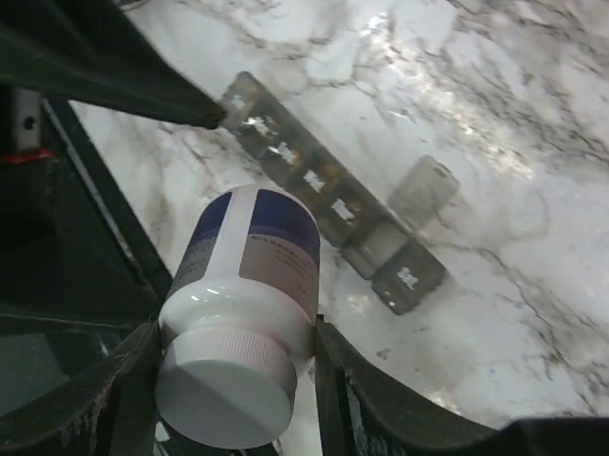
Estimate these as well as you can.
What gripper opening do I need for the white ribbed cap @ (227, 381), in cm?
3.6 cm

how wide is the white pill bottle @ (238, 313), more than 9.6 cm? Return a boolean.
false

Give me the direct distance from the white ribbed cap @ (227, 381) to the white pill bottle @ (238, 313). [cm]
1.9 cm

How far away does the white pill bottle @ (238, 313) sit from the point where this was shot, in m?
0.135 m

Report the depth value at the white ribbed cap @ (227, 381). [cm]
12.7 cm

